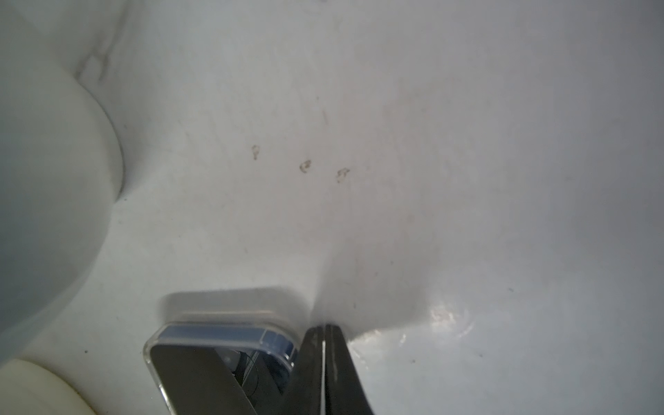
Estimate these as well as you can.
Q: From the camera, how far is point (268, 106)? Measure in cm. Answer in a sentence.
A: Its depth is about 7.7 centimetres.
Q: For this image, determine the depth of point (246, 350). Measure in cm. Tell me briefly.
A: Approximately 9.7 centimetres.
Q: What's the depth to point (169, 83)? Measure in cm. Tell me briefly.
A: Roughly 8.2 centimetres.
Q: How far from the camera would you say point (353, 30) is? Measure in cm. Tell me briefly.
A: Close to 6.7 centimetres.
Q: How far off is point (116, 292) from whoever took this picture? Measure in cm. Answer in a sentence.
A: The camera is 11.4 centimetres from point (116, 292).
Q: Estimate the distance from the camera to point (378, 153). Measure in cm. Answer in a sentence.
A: Its depth is about 7.5 centimetres.
